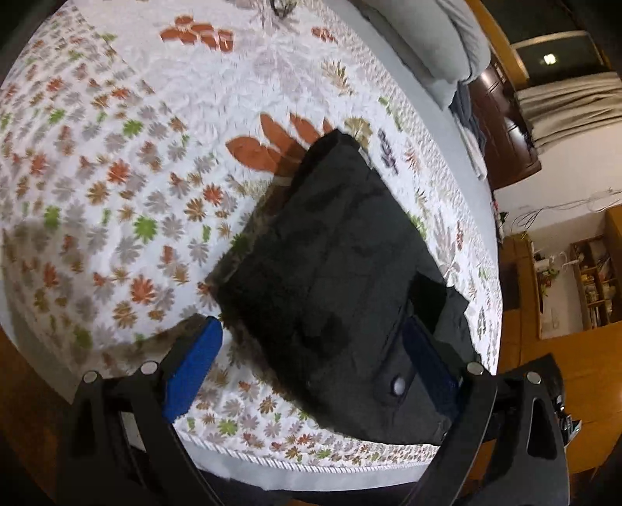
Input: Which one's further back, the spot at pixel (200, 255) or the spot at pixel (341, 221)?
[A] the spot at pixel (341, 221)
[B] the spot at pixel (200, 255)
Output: A
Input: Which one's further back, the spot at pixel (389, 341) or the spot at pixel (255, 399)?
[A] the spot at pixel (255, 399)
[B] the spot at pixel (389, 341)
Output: B
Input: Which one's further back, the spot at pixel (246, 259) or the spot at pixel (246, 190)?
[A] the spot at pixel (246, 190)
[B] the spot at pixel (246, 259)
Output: A
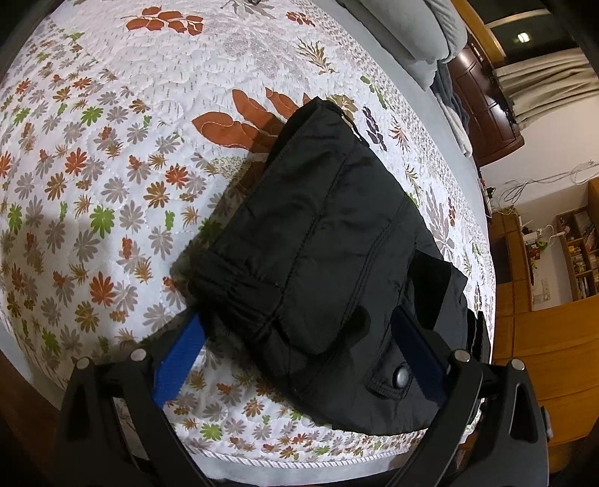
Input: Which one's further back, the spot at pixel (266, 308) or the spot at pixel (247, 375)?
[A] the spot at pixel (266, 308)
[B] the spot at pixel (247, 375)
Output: B
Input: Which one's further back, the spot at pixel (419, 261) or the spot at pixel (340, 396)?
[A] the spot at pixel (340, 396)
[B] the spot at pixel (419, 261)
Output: B
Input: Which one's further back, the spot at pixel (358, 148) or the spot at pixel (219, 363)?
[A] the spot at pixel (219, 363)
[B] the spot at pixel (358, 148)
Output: B
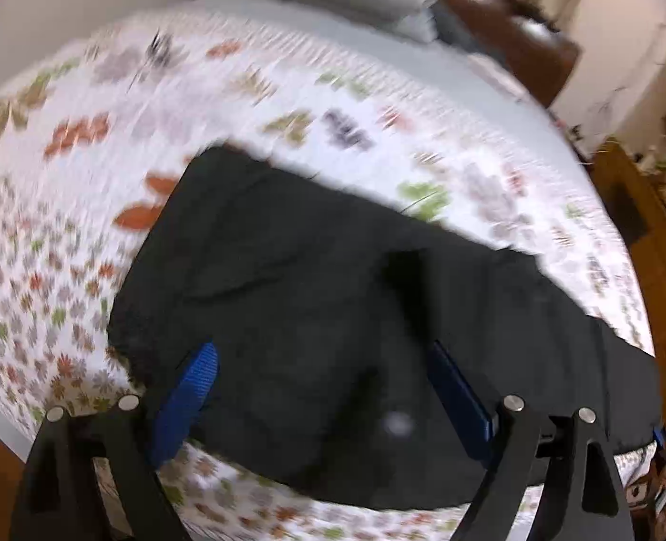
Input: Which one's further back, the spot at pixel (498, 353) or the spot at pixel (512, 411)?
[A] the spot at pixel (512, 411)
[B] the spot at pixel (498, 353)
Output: B
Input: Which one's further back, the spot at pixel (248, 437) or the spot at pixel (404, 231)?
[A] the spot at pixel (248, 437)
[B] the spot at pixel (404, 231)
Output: B
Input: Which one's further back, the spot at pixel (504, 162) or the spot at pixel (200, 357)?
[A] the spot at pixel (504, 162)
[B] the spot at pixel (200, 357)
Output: A
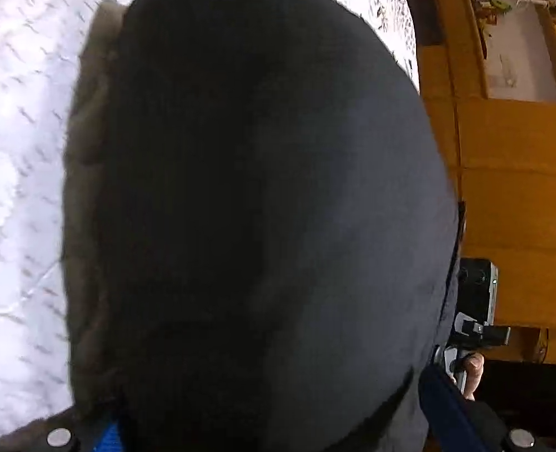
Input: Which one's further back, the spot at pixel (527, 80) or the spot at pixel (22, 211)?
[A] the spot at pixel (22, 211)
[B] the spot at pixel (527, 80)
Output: B
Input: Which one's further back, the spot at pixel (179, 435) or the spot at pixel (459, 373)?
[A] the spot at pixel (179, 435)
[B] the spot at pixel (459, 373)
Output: B
